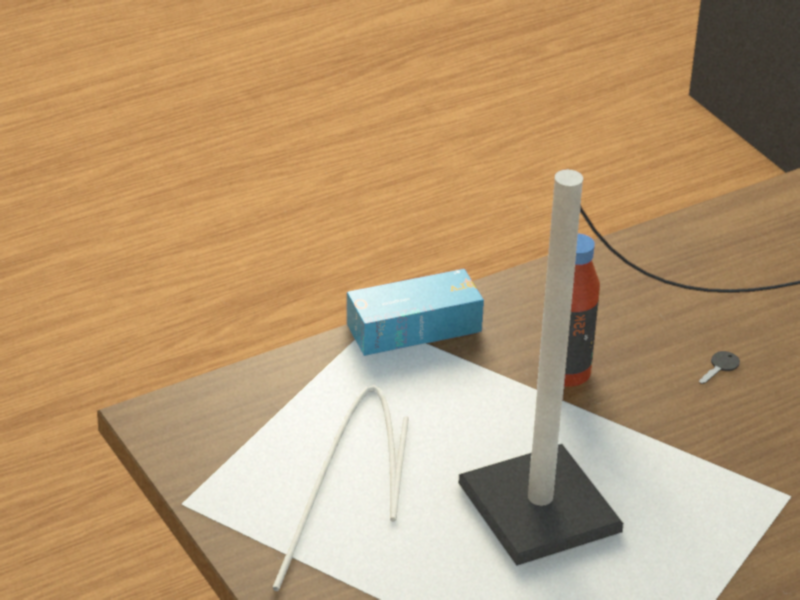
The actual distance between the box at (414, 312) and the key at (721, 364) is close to 30 cm.
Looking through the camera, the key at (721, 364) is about 212 cm away.
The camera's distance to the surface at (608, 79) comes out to 417 cm.
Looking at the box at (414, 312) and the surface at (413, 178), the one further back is the surface at (413, 178).
